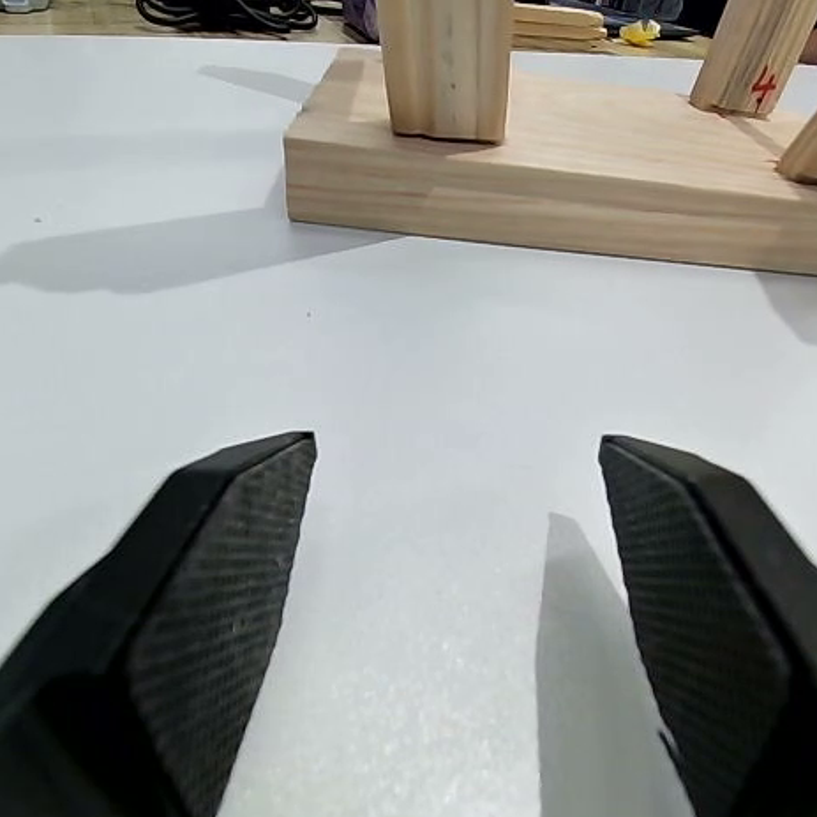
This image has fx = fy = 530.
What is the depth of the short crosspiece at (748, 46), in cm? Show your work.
Real size ≈ 4.1 cm
Edges: (717, 34), (792, 64)
Size in pixels = √((792 - 717)² + (64 - 34)²) = 81 px
Depth = focal length · real size / size in pixels = 530 · 4.1 / 81 = 26.8 cm
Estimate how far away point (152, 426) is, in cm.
11.1
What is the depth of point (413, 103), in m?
0.182
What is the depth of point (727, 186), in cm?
18.9
